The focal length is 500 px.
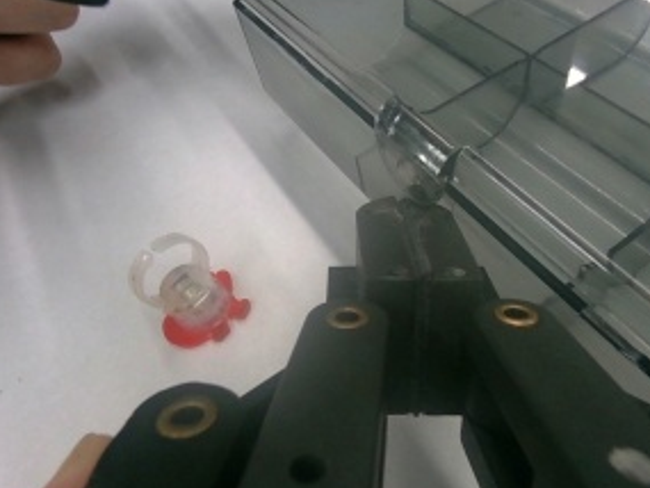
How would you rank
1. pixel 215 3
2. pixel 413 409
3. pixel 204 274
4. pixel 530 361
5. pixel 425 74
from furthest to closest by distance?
pixel 215 3, pixel 425 74, pixel 204 274, pixel 413 409, pixel 530 361

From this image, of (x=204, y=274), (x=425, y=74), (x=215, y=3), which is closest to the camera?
(x=204, y=274)

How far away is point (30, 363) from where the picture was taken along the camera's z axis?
150 millimetres

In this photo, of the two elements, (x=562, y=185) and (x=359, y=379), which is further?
(x=562, y=185)

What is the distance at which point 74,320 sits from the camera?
0.508 feet

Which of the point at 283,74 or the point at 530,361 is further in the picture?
the point at 283,74

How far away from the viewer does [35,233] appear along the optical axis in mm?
180

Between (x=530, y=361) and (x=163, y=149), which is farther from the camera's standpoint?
(x=163, y=149)

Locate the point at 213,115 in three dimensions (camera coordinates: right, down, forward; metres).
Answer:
(-0.043, -0.050, 0.196)

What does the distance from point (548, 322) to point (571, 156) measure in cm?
9.8

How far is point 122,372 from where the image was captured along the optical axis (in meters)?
0.14

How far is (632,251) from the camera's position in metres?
0.12

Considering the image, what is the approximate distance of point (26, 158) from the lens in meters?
0.21

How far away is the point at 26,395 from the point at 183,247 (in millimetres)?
59

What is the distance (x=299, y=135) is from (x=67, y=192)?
88mm

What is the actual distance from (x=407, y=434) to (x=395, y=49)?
14.1 centimetres

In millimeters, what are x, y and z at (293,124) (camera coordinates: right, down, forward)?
(-11, -44, 183)

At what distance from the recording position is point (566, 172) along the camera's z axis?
14.3cm

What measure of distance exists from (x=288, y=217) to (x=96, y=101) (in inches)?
4.59

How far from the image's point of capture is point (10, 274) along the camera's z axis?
0.17 m

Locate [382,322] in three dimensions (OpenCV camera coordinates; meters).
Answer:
(0.008, 0.011, 0.071)

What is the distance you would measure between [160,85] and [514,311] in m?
0.19

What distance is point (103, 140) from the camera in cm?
20.2
